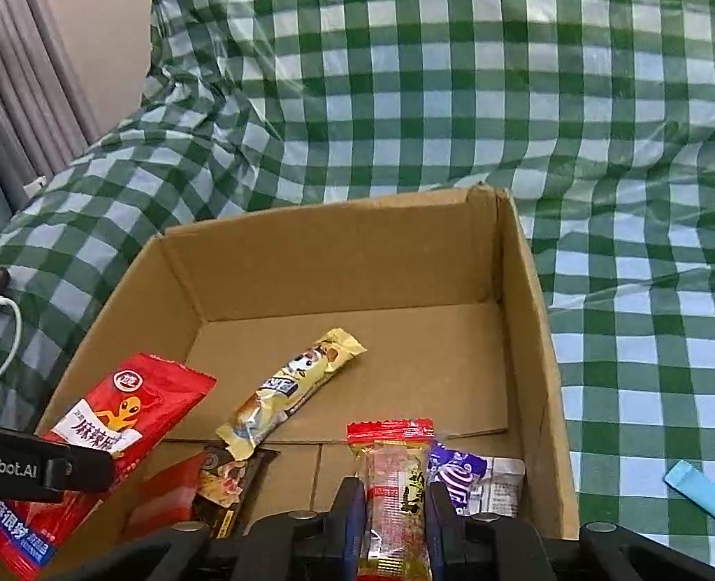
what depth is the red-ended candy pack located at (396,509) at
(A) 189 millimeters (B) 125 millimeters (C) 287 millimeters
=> B
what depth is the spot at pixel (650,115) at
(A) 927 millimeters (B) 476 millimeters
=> B
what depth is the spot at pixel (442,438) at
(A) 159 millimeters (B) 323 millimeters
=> B
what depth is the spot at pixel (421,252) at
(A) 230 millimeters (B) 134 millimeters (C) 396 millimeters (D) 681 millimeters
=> C
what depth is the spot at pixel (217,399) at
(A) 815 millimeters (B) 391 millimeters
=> B
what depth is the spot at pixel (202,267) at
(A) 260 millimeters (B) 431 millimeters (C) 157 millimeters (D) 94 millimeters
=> B
